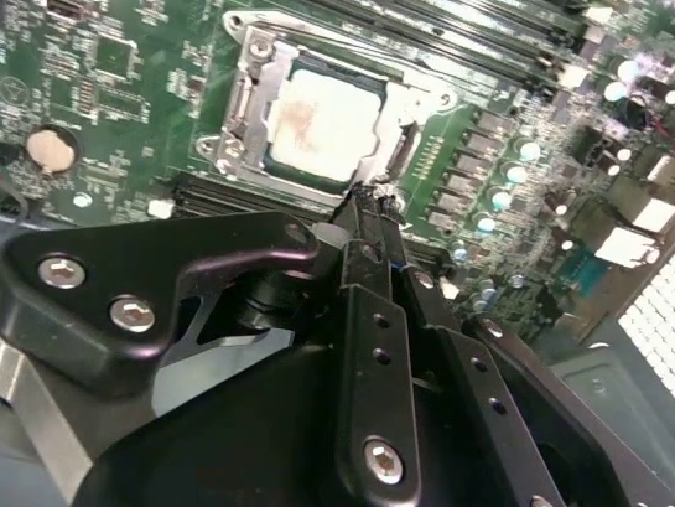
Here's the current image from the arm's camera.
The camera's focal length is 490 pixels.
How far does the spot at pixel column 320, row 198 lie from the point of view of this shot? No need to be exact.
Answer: 0.24 metres
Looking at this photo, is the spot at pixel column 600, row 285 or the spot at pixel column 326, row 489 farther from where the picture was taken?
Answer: the spot at pixel column 600, row 285
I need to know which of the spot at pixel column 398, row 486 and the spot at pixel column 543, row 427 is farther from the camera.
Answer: the spot at pixel column 543, row 427
